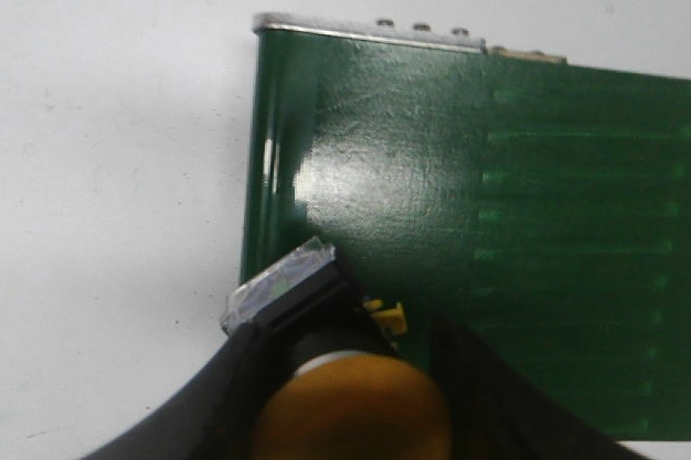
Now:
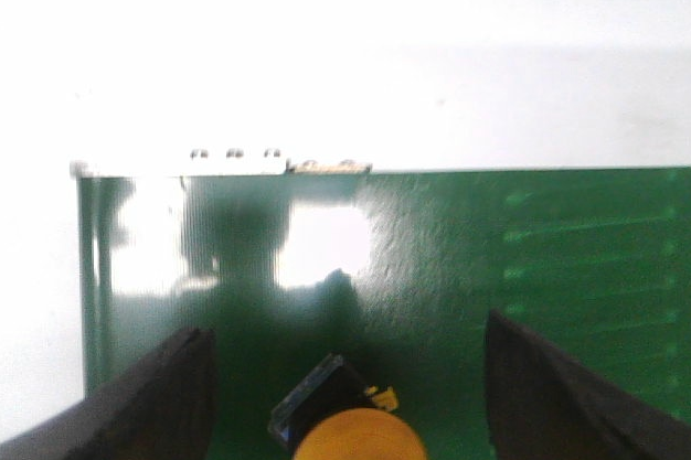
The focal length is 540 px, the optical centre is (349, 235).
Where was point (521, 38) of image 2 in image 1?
out of view
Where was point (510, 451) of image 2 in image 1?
on the gripper
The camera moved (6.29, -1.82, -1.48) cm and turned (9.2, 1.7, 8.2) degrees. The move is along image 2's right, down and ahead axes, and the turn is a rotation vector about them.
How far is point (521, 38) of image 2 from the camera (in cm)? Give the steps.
Match in image 1: out of view, so can't triangulate
Depth by eye ~ 26.5 cm
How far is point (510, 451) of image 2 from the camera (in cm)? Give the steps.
Match in image 1: it moves with the camera, so can't triangulate
Depth by eye ~ 11.0 cm
